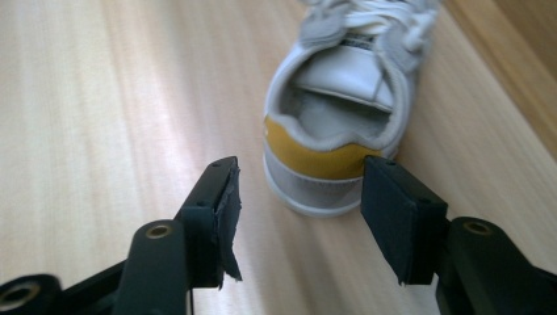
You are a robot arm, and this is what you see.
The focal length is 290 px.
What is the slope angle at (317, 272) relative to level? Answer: 0 deg
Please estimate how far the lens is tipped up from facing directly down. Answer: 17 deg
